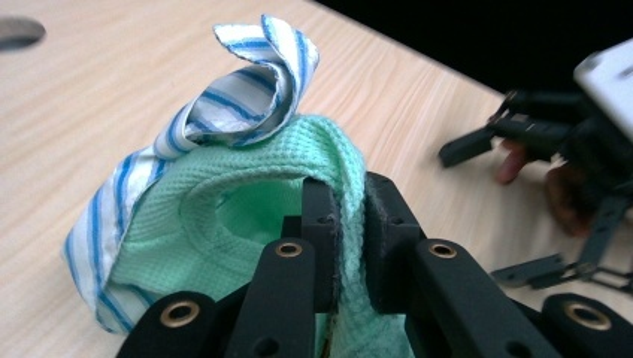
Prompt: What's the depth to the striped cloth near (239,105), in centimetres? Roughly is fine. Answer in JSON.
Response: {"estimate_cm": 11}

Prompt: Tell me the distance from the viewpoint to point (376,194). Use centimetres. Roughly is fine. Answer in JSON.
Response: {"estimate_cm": 9}

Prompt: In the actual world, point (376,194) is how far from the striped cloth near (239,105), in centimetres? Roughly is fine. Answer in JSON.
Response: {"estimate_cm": 6}

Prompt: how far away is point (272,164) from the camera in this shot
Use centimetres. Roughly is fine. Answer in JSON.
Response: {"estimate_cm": 10}

